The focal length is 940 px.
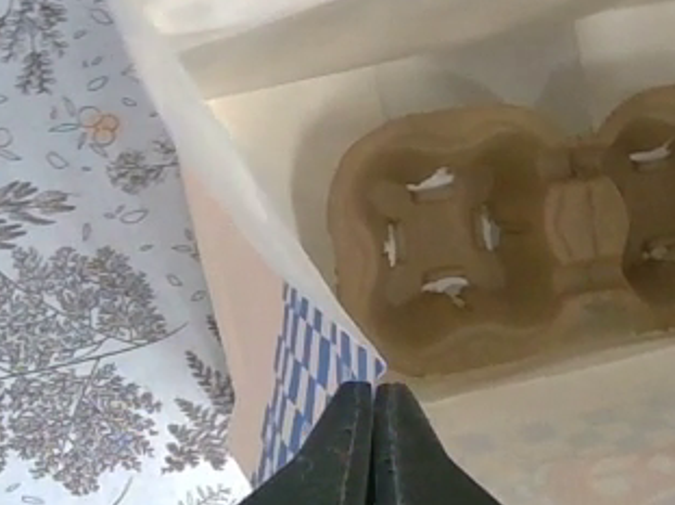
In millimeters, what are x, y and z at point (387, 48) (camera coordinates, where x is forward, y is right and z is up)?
(375, 21, 82)

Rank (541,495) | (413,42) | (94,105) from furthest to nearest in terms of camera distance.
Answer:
(94,105), (413,42), (541,495)

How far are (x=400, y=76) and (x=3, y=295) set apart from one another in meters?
0.193

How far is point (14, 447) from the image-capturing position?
40.3 centimetres

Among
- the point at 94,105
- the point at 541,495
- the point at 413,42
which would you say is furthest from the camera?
the point at 94,105

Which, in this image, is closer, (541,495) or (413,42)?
(541,495)

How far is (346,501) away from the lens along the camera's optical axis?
0.301 ft

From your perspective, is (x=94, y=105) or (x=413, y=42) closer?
(x=413, y=42)

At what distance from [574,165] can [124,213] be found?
0.192 m

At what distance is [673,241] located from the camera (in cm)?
40.8

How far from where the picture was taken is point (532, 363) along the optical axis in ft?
1.270

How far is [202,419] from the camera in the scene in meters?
0.413

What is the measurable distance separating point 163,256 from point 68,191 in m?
0.048

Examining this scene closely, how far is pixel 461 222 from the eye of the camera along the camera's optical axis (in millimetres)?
398

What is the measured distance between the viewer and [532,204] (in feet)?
1.281

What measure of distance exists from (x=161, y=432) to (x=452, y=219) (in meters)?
0.157

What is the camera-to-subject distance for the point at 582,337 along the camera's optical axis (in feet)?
1.282

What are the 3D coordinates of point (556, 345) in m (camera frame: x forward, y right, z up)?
(0.388, 0.093, -0.039)

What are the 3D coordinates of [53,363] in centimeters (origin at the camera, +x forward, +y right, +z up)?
(40.4, -12.0, -4.7)

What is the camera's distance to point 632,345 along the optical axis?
0.391 m

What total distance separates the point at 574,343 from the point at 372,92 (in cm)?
13.9

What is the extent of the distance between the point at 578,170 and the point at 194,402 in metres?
0.194
